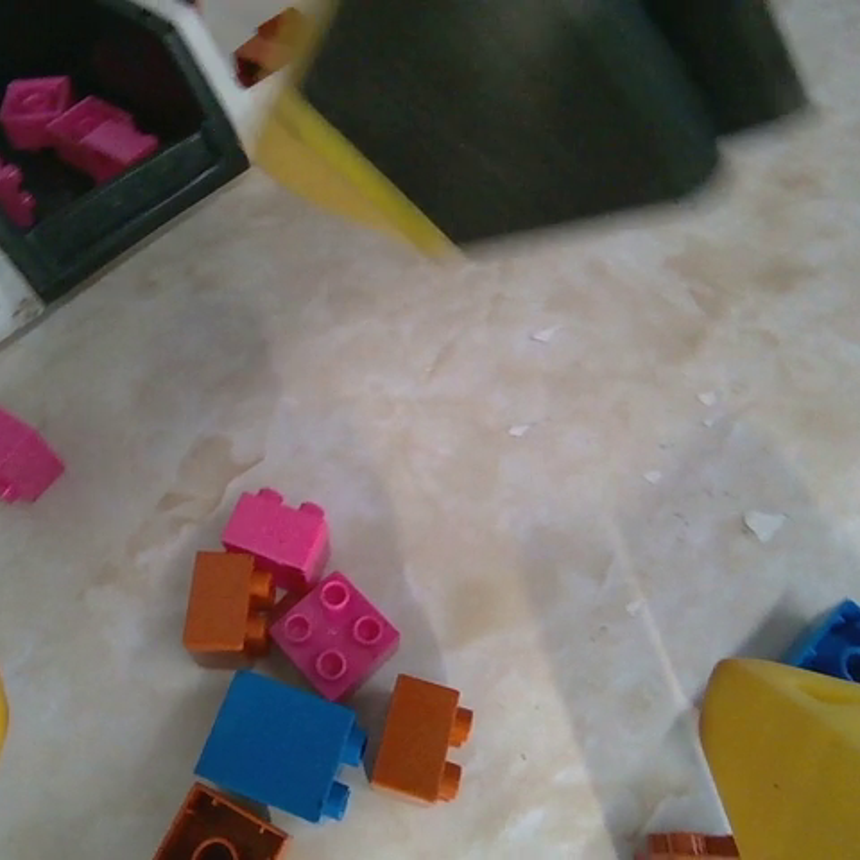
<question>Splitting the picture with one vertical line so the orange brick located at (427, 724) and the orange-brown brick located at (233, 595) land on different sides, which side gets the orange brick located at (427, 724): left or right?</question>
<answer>right</answer>
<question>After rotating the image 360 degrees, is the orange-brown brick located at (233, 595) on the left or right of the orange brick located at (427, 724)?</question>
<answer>left</answer>
